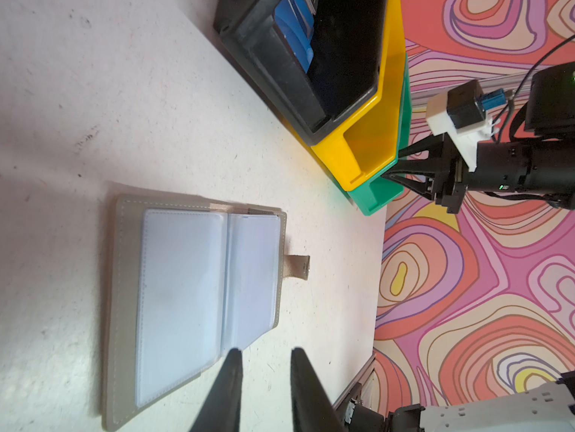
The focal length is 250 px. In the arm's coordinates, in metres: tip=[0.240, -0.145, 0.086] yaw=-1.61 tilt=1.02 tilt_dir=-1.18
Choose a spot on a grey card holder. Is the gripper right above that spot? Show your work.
Grey card holder: at (184, 296)
Going straight down, the gripper lands at: (151, 316)
Error right in the image ≈ 0.020 m
Error up in the image ≈ 0.005 m
Image right, in the arm's axes = (cos(yaw), sin(yaw)) = (cos(-1.61), sin(-1.61)) = (-0.039, -0.999)
Image up, in the arm's axes = (-sin(yaw), cos(yaw)) = (0.999, -0.039)
Move = error right * image right + error up * image up = 0.020 * (-0.039, -0.999) + 0.005 * (0.999, -0.039) = (0.004, -0.020) m
New position = tip + move = (0.240, -0.145) + (0.004, -0.020) = (0.244, -0.165) m
Distance to move = sqrt(0.004^2 + (-0.020)^2) = 0.02040 m
Lined up (within 0.02 m)? 0.02040 >= 0.02, so no
